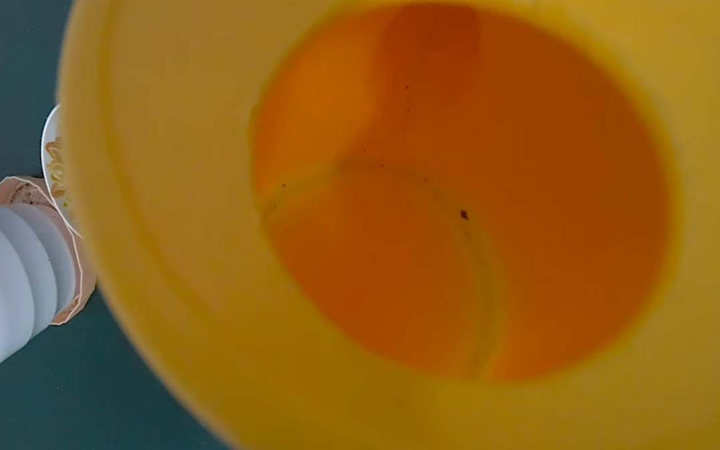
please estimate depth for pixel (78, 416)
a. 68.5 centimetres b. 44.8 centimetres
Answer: b
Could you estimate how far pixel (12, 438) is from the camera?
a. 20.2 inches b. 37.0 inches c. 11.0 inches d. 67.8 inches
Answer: a
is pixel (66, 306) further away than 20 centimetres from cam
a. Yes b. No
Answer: a
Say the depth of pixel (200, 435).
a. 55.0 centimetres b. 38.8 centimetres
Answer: b
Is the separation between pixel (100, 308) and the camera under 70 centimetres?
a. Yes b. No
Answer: a
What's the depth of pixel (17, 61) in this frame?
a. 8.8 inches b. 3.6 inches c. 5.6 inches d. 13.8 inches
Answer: d
